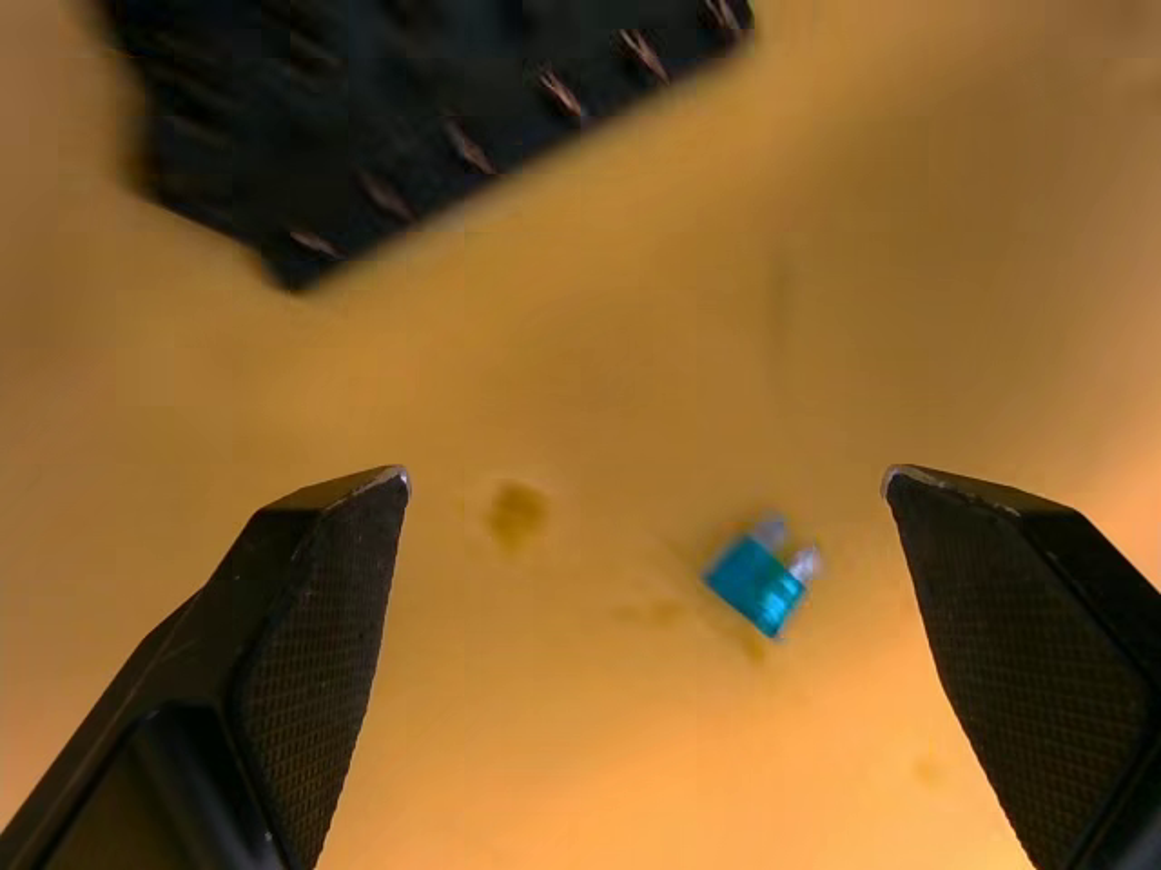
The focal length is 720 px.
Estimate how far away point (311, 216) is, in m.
0.114
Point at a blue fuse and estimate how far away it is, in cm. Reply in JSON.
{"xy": [757, 577], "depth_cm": 13.7}
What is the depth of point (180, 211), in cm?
11.2
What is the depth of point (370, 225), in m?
0.117
